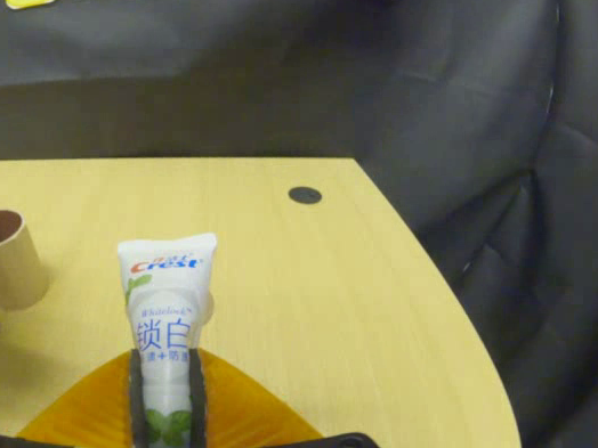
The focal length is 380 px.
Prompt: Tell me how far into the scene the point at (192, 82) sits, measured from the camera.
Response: 54.4 centimeters.

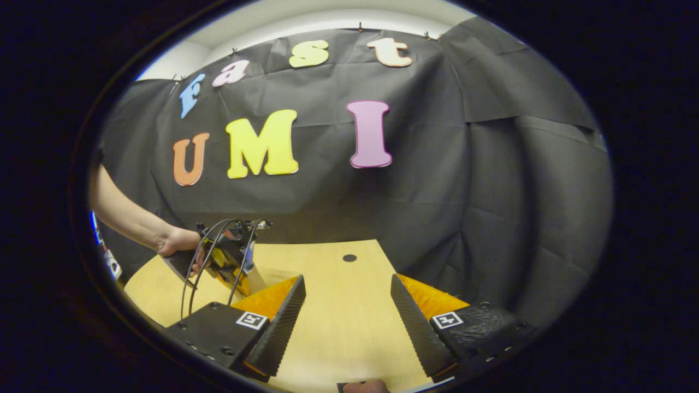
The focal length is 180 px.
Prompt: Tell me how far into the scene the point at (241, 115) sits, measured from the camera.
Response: 59.1 centimeters.

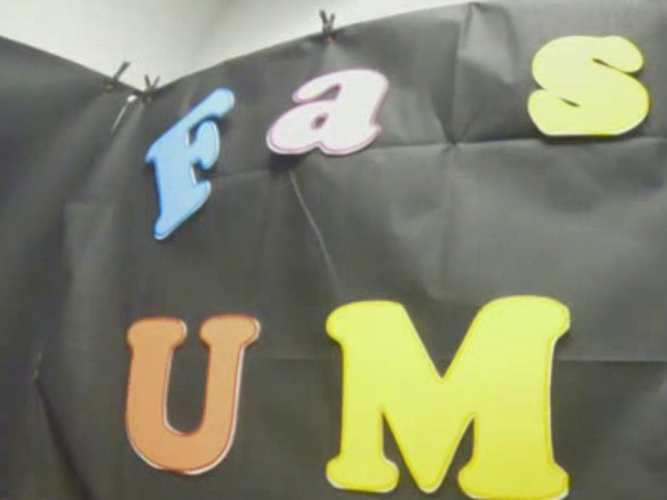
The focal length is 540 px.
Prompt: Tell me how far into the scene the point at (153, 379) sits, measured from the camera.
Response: 88.5 centimeters.

